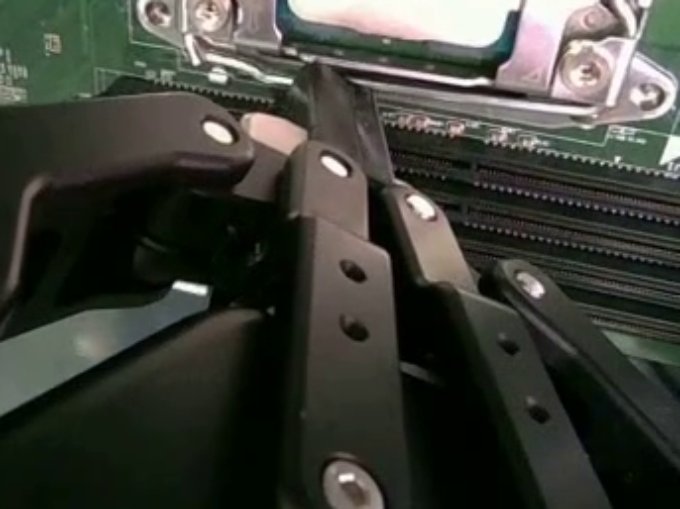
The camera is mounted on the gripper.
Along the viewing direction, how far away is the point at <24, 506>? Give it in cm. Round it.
6 centimeters

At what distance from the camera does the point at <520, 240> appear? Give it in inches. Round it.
7 inches

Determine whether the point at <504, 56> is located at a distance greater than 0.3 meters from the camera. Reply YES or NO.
NO

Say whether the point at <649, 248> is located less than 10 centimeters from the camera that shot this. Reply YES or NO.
NO

